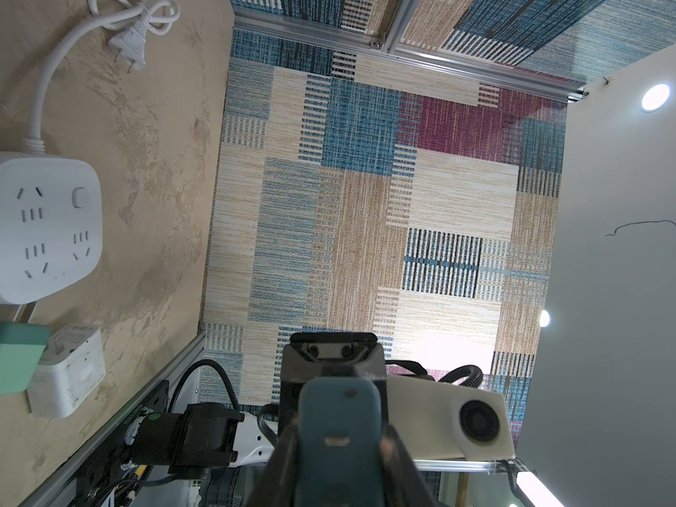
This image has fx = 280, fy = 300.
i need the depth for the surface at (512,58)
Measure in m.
0.705
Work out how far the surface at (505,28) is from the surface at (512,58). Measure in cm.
12.1
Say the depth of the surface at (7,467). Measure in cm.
24.4
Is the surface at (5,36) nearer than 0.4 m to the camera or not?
yes
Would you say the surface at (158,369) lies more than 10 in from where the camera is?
yes
